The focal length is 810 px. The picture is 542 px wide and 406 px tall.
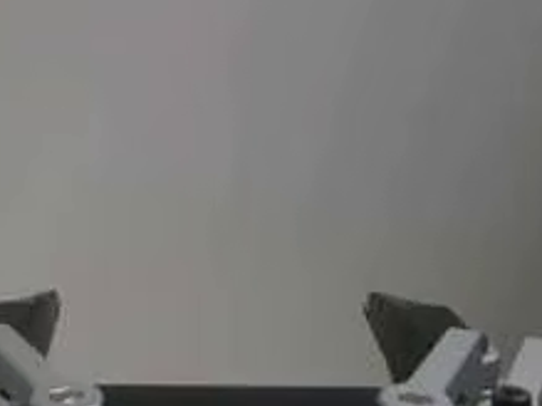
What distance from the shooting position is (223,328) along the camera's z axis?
2.018 ft

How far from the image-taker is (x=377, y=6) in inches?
24.39

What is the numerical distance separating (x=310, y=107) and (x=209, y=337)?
187 millimetres

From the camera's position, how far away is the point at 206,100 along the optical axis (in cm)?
58.9

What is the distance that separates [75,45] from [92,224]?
128mm

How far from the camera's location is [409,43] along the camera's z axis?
631mm

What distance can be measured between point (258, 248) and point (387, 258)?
0.104 m

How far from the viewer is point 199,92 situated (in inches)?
23.10

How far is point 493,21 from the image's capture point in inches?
25.58

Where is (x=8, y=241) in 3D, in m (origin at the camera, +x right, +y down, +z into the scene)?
(-0.186, 0.027, 0.560)

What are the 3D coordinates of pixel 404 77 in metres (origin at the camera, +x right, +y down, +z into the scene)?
(0.101, -0.097, 0.634)

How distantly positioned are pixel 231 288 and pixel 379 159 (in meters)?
0.150

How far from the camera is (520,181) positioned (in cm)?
67.4

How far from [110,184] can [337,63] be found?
0.194m

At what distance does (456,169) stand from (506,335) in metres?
0.140

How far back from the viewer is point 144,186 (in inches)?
22.98

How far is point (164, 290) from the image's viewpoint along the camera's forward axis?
598 millimetres

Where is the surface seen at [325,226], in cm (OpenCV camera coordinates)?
(3.9, 1.7, 63.0)
